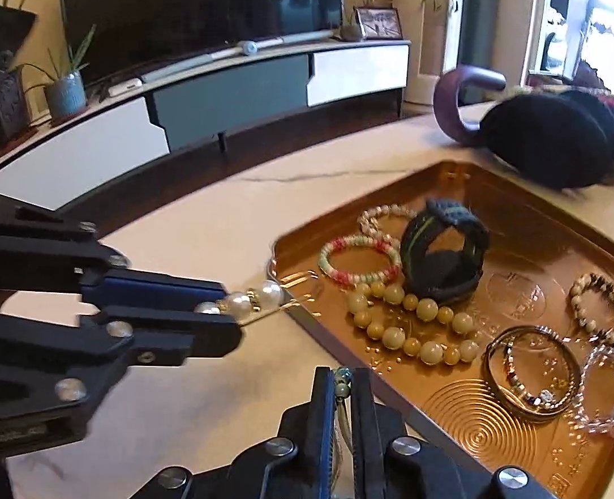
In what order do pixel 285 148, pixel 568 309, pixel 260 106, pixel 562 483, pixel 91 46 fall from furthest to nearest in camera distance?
pixel 285 148
pixel 260 106
pixel 91 46
pixel 568 309
pixel 562 483

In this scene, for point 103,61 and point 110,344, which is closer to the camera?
point 110,344

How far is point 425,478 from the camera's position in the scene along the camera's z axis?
58 mm

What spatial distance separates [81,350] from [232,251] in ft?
0.622

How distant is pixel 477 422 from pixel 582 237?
220 mm

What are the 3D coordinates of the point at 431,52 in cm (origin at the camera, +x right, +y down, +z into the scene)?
(59.6, -102.4, 148.9)

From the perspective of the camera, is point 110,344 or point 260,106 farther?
point 260,106

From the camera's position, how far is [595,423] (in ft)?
0.421

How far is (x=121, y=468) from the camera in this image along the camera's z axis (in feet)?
0.456

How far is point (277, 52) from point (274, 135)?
40.2 cm

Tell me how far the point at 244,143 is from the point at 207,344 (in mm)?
1419

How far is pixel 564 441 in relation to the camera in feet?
0.418

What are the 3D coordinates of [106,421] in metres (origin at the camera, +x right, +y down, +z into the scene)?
(-0.120, 0.095, 0.160)

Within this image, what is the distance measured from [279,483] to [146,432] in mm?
132

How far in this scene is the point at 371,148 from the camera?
39.6cm

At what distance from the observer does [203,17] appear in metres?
0.996

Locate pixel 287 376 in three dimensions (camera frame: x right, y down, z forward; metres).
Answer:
(-0.011, 0.069, 0.181)

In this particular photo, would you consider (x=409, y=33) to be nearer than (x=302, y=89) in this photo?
No

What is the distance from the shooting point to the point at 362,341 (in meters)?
0.194

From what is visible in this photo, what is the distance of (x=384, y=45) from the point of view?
132.5 centimetres

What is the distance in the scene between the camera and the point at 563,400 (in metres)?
0.143

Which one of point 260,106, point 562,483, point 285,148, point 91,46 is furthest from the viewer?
point 285,148

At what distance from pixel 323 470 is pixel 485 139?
1.299 ft
